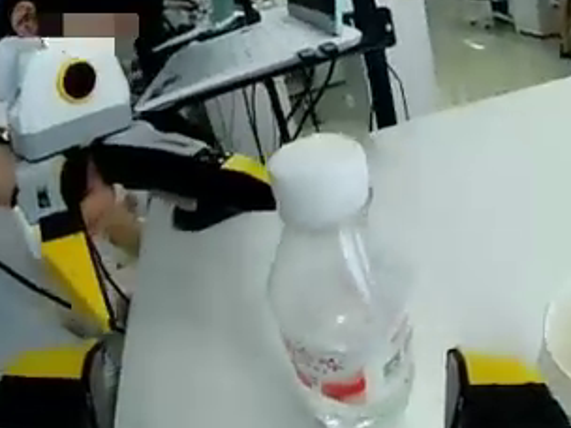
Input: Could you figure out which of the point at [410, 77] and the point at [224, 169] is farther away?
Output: The point at [410, 77].
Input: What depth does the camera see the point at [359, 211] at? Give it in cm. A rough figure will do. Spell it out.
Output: Thirteen centimetres.
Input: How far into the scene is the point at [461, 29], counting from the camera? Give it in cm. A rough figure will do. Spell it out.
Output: Three hundred sixty-three centimetres.
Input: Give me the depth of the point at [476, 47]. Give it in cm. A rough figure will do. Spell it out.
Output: Three hundred two centimetres.
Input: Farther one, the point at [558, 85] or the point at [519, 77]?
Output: The point at [519, 77].
